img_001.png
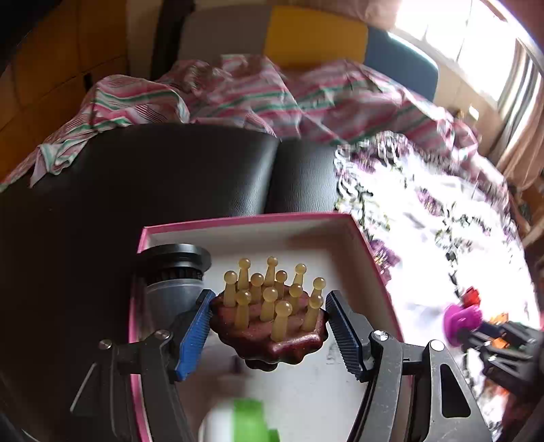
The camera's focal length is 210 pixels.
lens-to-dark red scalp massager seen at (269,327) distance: 0.086 meters
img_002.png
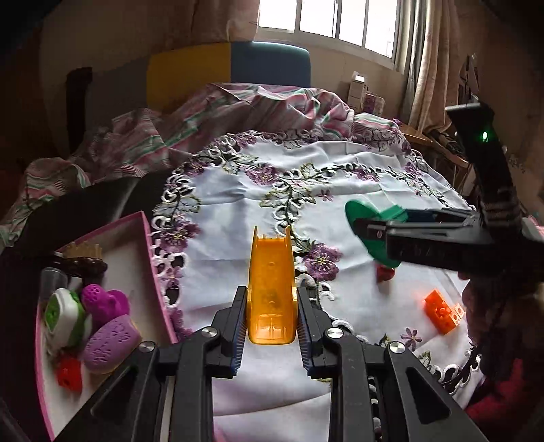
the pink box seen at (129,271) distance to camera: 0.206 meters
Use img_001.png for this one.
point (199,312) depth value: 0.088 meters
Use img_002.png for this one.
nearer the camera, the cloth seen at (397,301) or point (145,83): the cloth seen at (397,301)
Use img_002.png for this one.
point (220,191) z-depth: 0.333 meters
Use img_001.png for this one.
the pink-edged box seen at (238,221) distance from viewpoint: 0.167 meters
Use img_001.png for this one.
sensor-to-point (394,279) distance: 0.188 meters
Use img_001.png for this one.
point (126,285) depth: 0.155 meters
